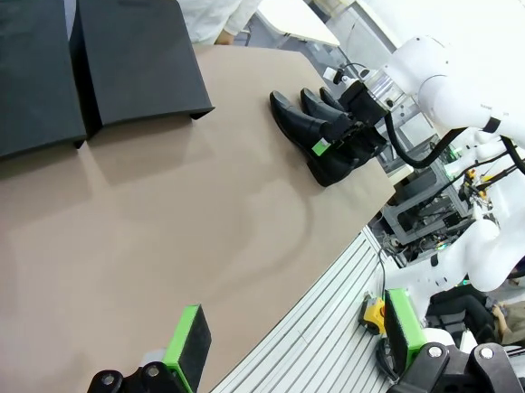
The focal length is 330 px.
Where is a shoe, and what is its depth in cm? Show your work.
Location: (330, 166)
Opposite edges: (273, 91), (343, 177)
Span in pixels = √((343 - 273)² + (177 - 91)²) = 111 px
True span ≈ 27.1 cm
Distance = focal length × true span / span in pixels = 330 × 27.1 / 111 = 80.6 cm
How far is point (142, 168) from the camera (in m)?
0.466
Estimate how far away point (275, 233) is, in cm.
60.5
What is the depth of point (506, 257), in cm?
71.5
